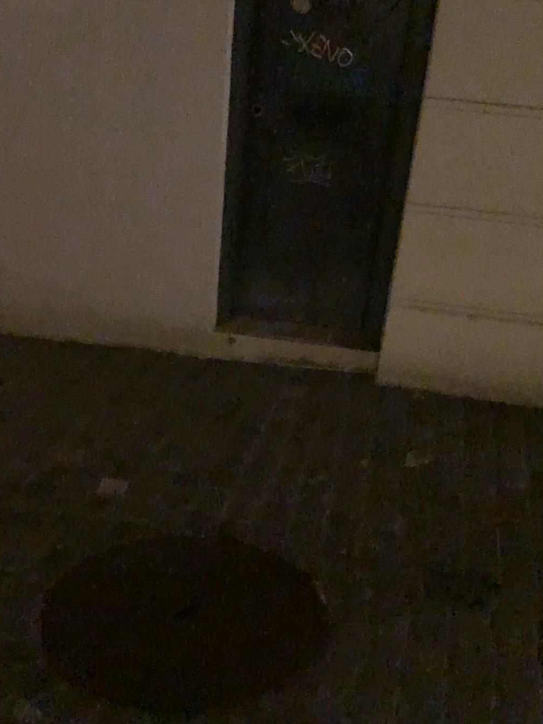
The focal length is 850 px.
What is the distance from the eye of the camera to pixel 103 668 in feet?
6.22

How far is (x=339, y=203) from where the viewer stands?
3569 mm

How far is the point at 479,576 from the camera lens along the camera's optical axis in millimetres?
2357

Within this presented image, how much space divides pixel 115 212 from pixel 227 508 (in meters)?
1.47

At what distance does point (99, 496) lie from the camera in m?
2.60

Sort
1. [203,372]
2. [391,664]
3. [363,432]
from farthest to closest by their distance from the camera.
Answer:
[203,372] → [363,432] → [391,664]

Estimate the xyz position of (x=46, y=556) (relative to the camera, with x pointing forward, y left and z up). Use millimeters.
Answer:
(2300, 609, -527)

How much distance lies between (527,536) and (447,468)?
407mm

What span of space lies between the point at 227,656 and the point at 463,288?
1850 millimetres

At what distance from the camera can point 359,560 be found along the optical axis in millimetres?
2388

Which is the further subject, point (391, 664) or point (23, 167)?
point (23, 167)

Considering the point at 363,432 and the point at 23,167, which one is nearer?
the point at 363,432

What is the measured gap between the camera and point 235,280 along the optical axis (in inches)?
145

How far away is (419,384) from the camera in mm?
3454

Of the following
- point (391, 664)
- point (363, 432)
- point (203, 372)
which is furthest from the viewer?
point (203, 372)

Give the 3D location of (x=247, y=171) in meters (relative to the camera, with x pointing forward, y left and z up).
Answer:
(3.54, 0.10, 0.78)

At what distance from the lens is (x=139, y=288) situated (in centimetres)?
359

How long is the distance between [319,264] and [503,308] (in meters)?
0.81

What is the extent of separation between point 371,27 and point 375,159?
49 cm

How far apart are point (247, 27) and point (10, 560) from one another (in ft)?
7.22

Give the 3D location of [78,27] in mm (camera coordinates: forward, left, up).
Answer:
(3237, 729, 1264)

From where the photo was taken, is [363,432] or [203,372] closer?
[363,432]

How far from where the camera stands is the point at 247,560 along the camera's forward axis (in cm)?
236
